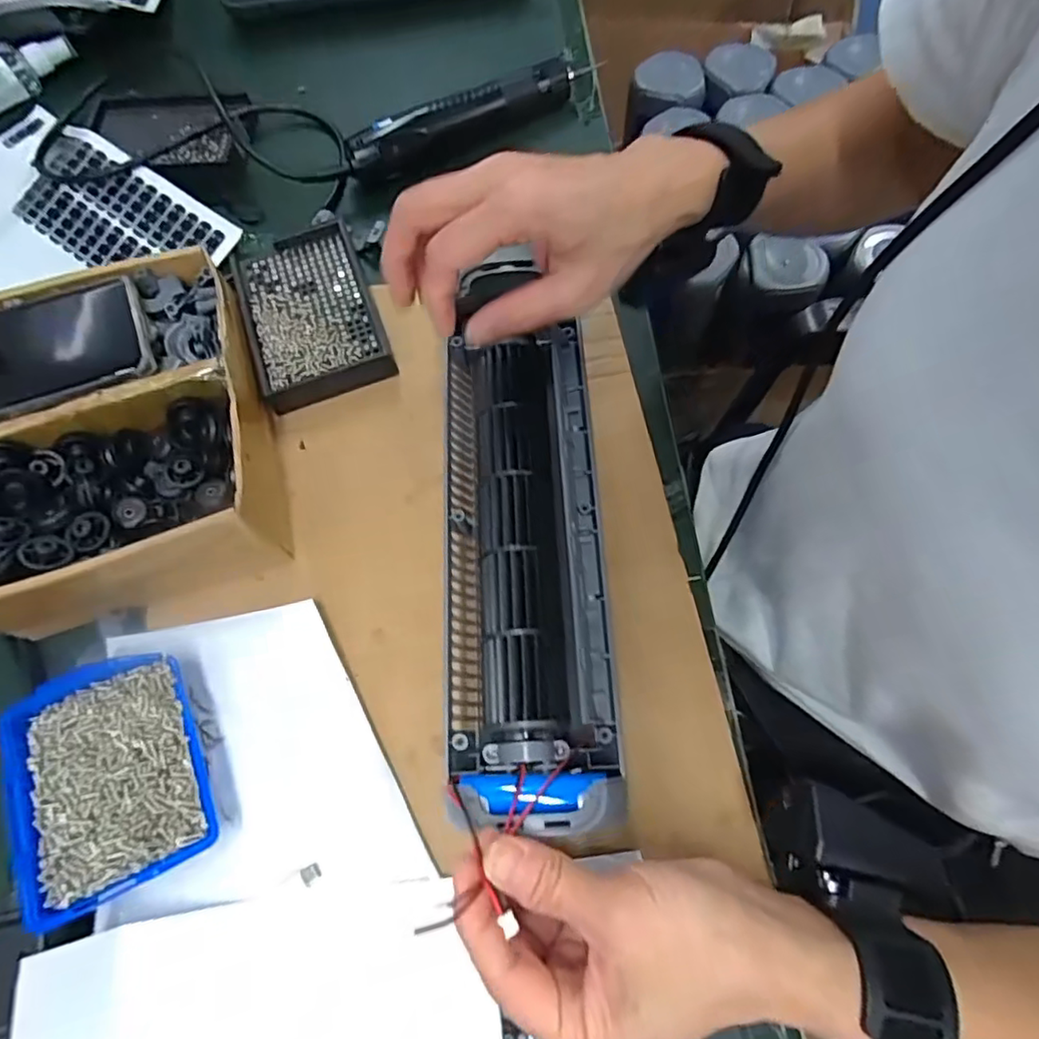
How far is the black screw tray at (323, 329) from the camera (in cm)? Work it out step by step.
Edge pixels: (282, 239), (337, 396)
Real span across the view ≈ 12.1 cm
Span in the image = √((337 − 282)² + (396 − 239)²) = 166 px
Focal length ≈ 600 px
Depth = focal length × real span / span in the image = 600 × 12.1 / 166 = 43.7 cm
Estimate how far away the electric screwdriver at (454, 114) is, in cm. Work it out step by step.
Edge pixels: (348, 160), (593, 69)
Real span across the view ≈ 21.8 cm
Span in the image = √((593 − 348)² + (160 − 69)²) = 261 px
Depth = focal length × real span / span in the image = 600 × 21.8 / 261 = 50.1 cm
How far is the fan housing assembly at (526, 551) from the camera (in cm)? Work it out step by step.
Edge pixels: (504, 344), (544, 841)
Real span across the view ≈ 28.0 cm
Span in the image = √((544 − 504)² + (841 − 344)²) = 499 px
Depth = focal length × real span / span in the image = 600 × 28.0 / 499 = 33.7 cm
